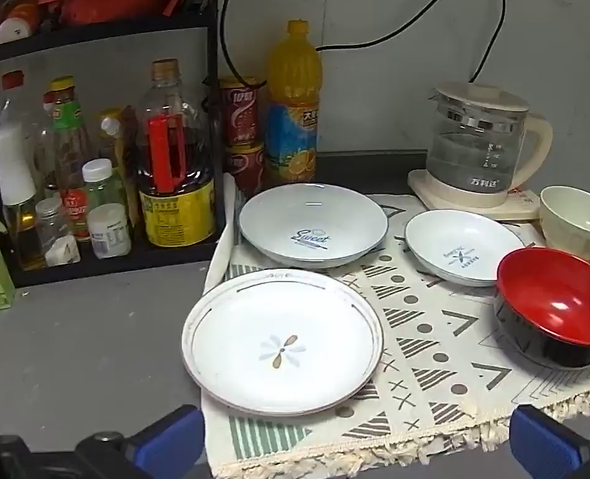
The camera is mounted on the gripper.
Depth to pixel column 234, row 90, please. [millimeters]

660 mm.

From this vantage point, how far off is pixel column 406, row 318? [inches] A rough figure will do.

21 in.

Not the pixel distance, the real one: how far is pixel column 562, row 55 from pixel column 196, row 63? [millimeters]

706 mm.

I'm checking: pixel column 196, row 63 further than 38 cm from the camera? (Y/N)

Y.

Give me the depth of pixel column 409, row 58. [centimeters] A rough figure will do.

75 cm.

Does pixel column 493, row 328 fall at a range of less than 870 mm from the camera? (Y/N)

Y.

